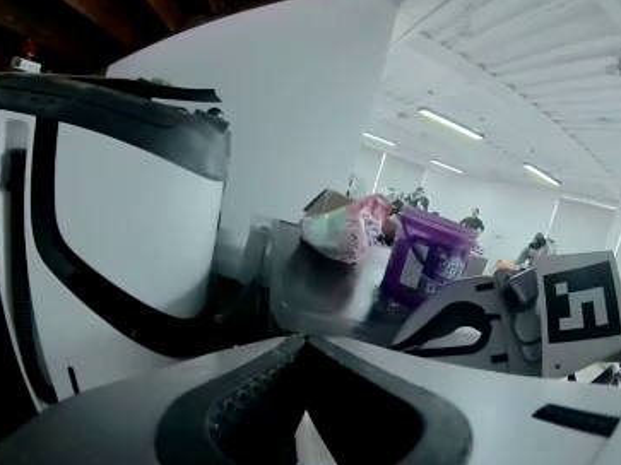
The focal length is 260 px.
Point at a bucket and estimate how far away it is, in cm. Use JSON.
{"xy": [431, 248], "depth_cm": 43.2}
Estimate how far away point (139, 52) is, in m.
1.327
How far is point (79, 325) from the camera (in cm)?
33.4
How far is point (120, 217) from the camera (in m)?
0.351
